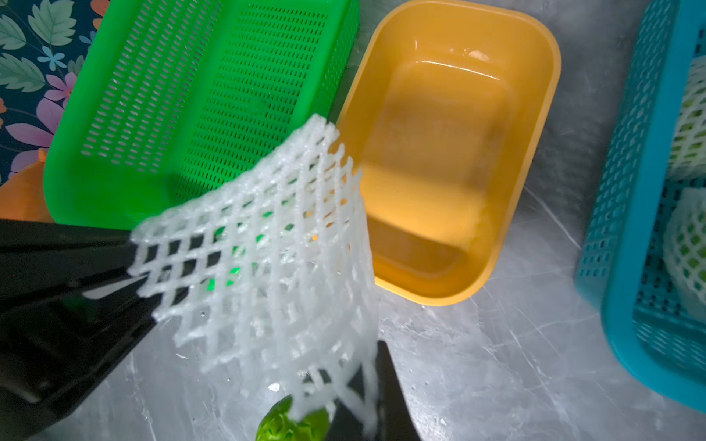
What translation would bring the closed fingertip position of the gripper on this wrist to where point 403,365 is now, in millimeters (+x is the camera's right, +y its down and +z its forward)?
(39, 91, 154)

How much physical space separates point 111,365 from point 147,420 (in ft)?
0.986

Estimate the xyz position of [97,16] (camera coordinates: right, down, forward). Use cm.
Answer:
(-49.3, -34.0, 45.4)

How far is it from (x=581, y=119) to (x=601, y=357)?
0.211m

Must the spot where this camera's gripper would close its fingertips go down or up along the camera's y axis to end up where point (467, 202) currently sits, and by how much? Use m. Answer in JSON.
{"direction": "up", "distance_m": 0.063}

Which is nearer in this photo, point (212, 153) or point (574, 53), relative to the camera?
point (574, 53)

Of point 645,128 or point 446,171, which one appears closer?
point 645,128

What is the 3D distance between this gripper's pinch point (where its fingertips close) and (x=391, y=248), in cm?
17.4

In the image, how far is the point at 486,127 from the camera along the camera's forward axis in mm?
263

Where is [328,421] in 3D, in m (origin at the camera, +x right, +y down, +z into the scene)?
(-0.009, 0.049, 0.062)

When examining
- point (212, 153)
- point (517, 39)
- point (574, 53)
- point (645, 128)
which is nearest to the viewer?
point (645, 128)

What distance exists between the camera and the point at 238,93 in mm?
335

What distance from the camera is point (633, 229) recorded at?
0.140 meters

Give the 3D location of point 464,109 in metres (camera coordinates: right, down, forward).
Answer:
(0.109, -0.107, 0.271)

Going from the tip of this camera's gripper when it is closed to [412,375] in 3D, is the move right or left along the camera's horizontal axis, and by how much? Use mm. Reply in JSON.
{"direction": "right", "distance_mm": 48}

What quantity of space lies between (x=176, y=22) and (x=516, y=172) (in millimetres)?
418

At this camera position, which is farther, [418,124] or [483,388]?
[418,124]

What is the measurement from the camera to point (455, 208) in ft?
0.847

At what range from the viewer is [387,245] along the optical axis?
266mm

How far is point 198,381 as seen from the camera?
291mm

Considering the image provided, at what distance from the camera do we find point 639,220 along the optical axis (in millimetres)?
140

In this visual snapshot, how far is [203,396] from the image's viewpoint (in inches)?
11.29

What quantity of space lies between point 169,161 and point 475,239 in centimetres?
39.5

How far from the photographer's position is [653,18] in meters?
0.214

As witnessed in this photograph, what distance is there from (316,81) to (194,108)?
244 millimetres

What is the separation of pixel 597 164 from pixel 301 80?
1.115 ft

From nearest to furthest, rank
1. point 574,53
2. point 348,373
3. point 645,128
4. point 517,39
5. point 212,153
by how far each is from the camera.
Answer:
point 348,373
point 645,128
point 517,39
point 574,53
point 212,153
